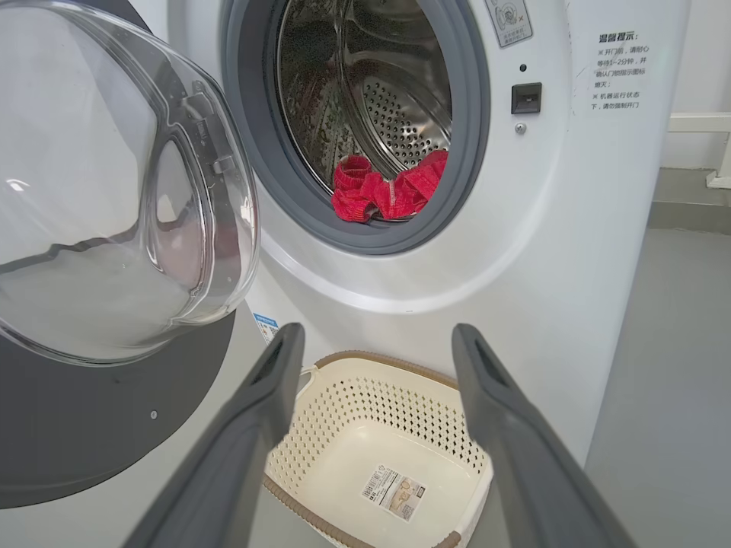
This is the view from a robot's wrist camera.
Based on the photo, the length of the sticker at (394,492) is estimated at 7 centimeters.
